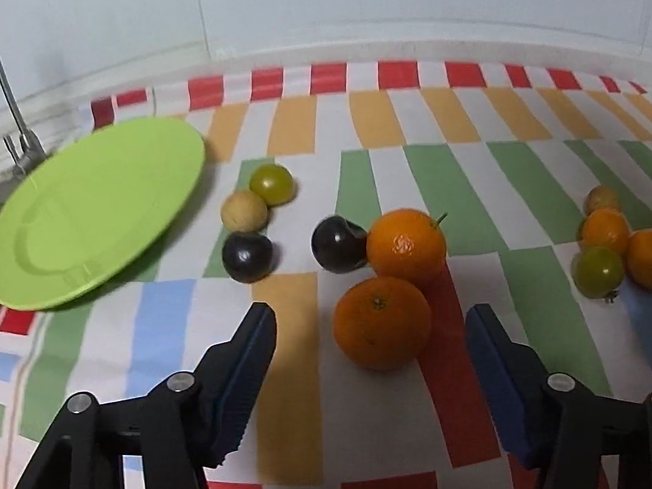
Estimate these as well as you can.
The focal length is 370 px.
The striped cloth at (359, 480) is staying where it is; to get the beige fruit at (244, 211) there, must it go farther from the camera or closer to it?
Closer

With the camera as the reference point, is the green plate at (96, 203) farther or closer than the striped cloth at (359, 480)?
Farther

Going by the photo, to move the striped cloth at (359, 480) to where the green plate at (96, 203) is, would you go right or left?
Left

